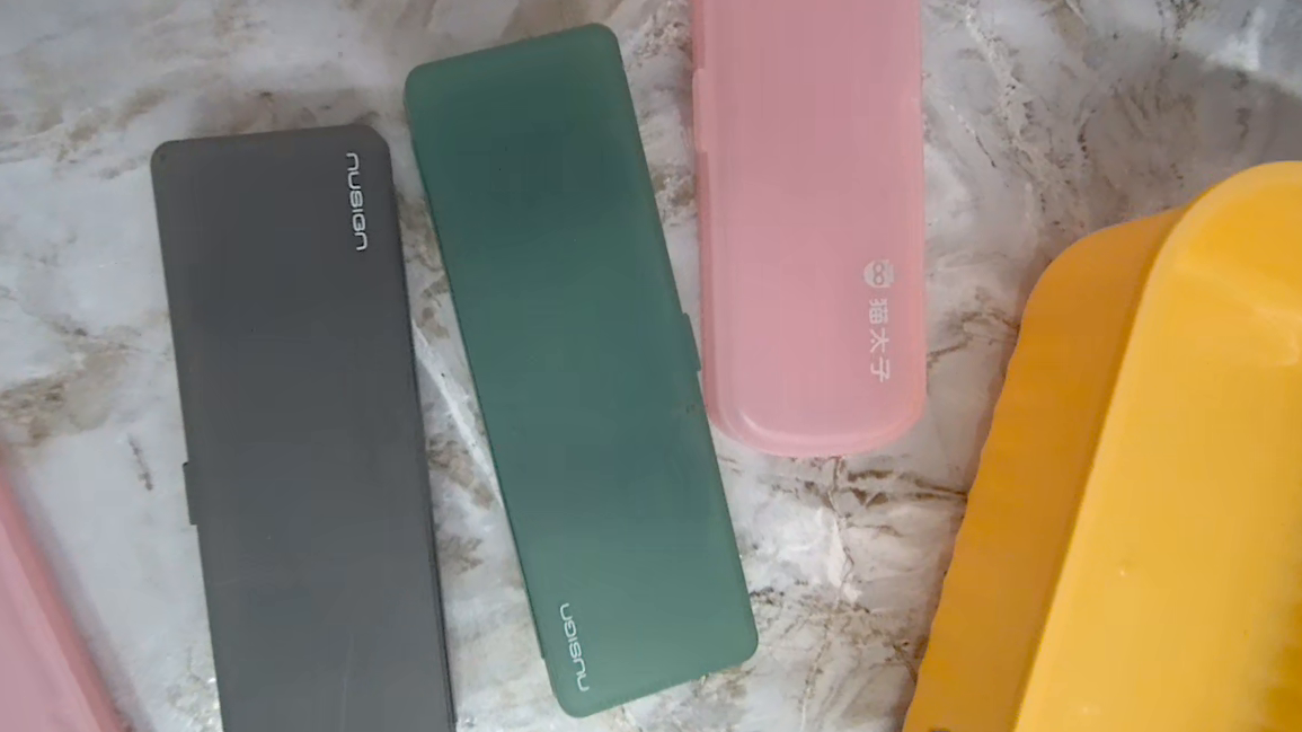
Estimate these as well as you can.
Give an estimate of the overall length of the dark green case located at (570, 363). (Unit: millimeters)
195 mm

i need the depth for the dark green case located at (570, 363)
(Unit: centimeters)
23.7 cm

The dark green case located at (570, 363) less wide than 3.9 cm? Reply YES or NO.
NO

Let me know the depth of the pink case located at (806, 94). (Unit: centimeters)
25.1 cm

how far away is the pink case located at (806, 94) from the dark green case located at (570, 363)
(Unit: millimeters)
116 mm

